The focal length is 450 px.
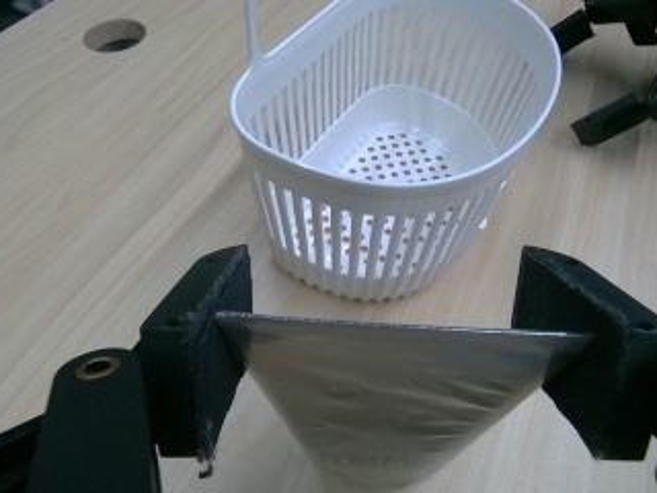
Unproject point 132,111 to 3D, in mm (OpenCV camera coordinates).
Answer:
(-139, -96, 321)

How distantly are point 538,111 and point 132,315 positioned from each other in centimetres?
21.9

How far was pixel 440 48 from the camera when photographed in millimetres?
258

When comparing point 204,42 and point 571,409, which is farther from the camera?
point 204,42

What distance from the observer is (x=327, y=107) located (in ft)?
0.820

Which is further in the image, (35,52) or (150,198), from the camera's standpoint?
(35,52)

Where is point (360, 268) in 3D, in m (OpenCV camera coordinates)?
(0.015, 0.010, 0.212)

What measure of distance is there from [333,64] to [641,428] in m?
0.215

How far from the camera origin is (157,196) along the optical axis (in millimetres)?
278

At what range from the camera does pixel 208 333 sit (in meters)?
0.072

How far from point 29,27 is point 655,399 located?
0.481m

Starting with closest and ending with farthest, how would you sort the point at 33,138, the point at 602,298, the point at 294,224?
1. the point at 602,298
2. the point at 294,224
3. the point at 33,138

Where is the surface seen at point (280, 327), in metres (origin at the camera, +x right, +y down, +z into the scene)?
(-0.007, 0.012, 0.066)

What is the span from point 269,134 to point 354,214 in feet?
0.234

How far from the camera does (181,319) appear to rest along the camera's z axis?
0.068 m

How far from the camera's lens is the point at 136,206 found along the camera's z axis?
273 mm

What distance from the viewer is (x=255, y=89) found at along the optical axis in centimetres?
18.7

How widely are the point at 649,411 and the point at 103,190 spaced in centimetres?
29.2

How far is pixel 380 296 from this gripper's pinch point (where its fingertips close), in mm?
118

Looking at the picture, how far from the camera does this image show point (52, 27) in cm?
38.0

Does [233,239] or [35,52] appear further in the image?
[35,52]

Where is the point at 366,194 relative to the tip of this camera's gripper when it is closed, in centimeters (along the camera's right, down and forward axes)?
(-0.1, -2.5, 4.0)

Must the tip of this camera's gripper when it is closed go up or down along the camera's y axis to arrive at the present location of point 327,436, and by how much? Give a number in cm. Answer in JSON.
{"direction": "down", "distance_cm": 2.8}

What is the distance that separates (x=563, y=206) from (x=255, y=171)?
20.3cm

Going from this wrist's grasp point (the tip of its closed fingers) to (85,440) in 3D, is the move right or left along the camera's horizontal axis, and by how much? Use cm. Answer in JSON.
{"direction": "left", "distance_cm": 4.2}

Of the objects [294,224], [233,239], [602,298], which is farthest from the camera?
[233,239]

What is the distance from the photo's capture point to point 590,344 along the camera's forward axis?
0.071 m
